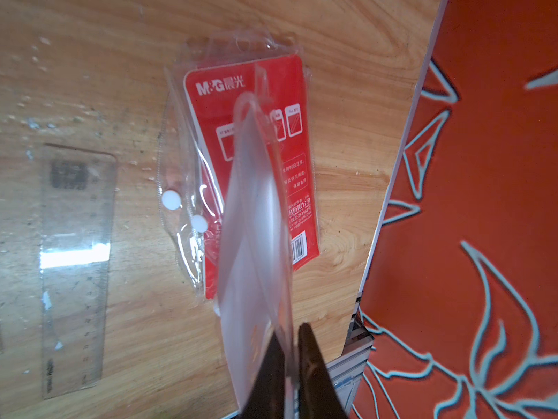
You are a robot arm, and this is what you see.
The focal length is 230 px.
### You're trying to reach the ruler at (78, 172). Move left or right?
Left

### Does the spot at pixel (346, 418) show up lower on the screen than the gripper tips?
Yes

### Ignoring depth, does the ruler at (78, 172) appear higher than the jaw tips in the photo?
Yes

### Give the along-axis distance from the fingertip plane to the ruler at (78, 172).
About 5.7 cm

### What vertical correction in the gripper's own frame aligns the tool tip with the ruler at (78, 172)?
Up 4.6 cm

